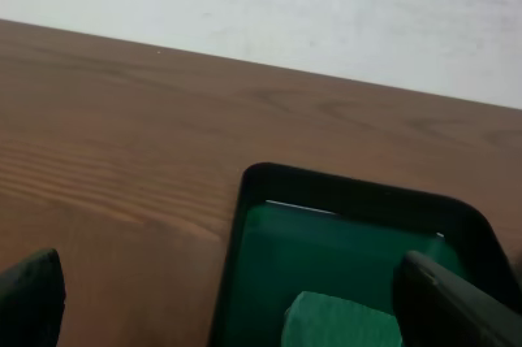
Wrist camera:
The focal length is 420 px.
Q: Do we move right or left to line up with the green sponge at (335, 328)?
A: right
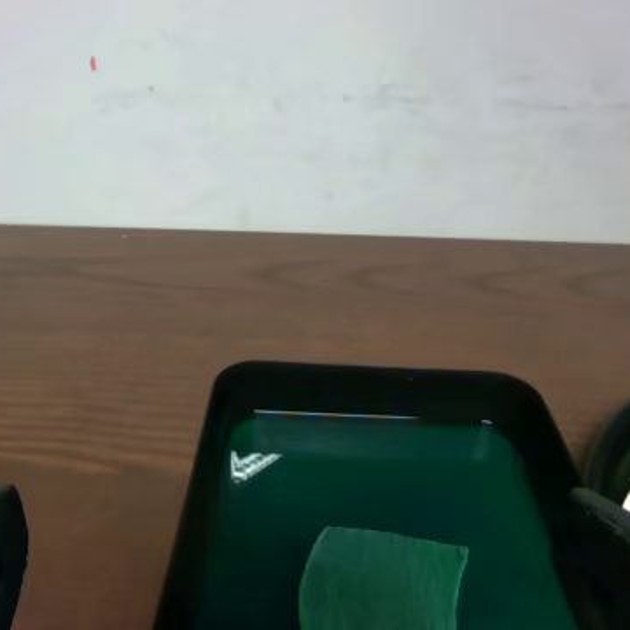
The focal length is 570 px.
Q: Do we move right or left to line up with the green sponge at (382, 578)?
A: right
